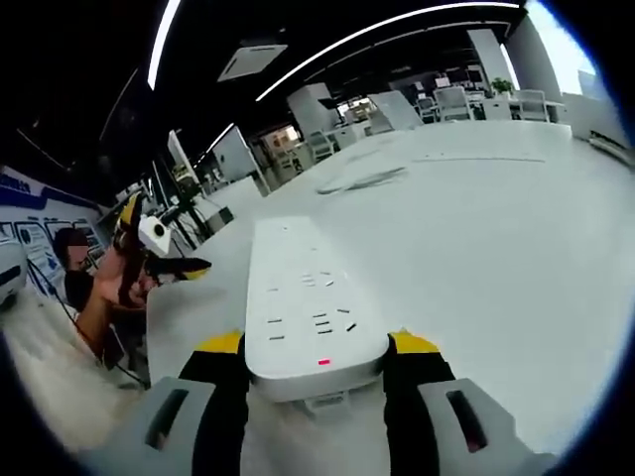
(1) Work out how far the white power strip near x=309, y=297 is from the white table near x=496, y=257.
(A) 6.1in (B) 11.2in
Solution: A
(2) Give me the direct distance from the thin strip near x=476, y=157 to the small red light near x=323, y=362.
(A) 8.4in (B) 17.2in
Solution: B
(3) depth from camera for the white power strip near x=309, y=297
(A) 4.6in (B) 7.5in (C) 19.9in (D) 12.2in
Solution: A
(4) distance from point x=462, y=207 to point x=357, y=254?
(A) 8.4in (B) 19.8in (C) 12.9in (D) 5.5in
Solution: D
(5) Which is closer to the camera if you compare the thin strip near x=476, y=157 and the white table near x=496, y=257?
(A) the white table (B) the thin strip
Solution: A
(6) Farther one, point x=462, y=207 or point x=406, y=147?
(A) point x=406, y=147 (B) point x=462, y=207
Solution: A
